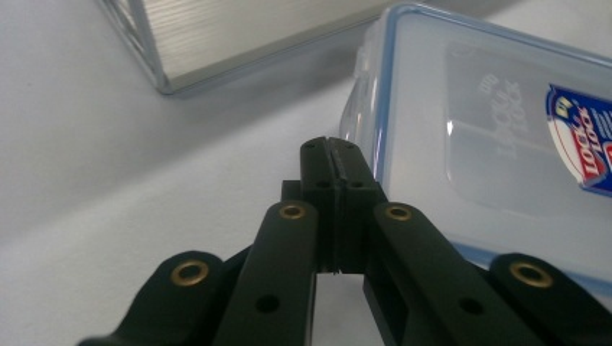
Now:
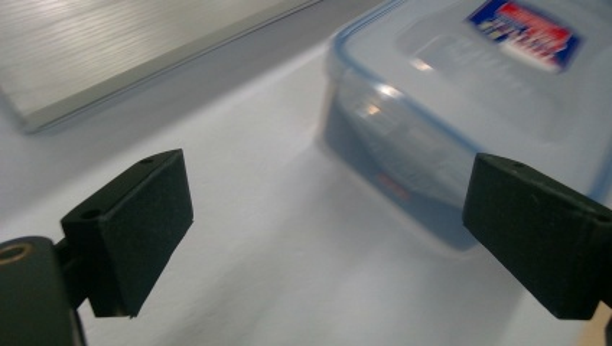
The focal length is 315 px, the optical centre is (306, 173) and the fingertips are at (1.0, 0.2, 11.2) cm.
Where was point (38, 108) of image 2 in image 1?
[183, 73]
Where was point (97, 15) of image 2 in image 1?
out of view
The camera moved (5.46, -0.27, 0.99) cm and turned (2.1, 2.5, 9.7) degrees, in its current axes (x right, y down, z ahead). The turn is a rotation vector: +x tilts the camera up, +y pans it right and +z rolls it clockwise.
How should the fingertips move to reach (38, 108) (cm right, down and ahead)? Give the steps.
Match in image 1: (183, 73)
Lens distortion: small
With the camera's turn undone = (183, 73) rotated by (-2.1, -2.5, -9.7) degrees = (154, 107)
Disparity in x = 154 - 38 = 116 px
Pixels from centre = 154 - 306 = -152 px
Depth = (focal length × move right - pixels from centre × move ahead) / disparity = (315 × 5.46 - (-152) × 0.99) / 116 = (1719.9 - (-150.48)) / 116 = 1870.38 / 116 = 16.1 cm
Right of the camera ≈ -13.9 cm
Down from the camera ≈ -3.3 cm
From the fingertips = (right, down, depth) - fingertips = (-13.9, -3.3, 16.1) - (1.0, 0.2, 11.2) = (-14.9, -3.5, 4.9) cm
Between the fingers? no
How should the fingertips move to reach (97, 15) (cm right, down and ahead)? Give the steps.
Match in image 1: out of view, so can't triangulate
Depth ≈ 20.6 cm
Right of the camera ≈ -13.8 cm
Down from the camera ≈ -10.5 cm
From the fingertips = (right, down, depth) - fingertips = (-13.8, -10.5, 20.6) - (1.0, 0.2, 11.2) = (-14.8, -10.7, 9.4) cm
Between the fingers? no
